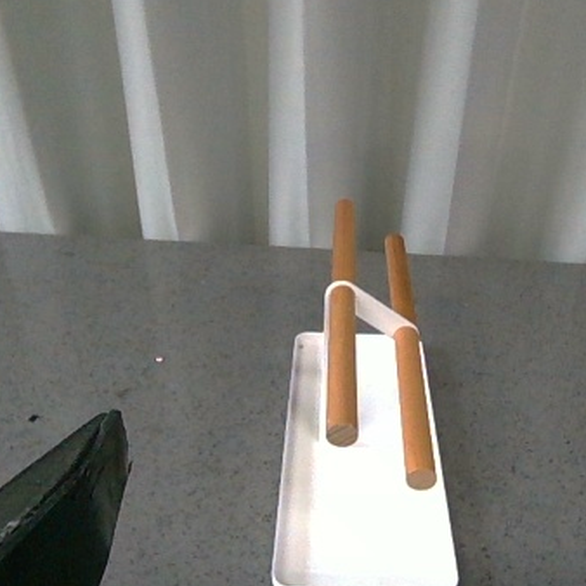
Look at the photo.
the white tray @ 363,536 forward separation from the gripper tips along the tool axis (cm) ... 21.2
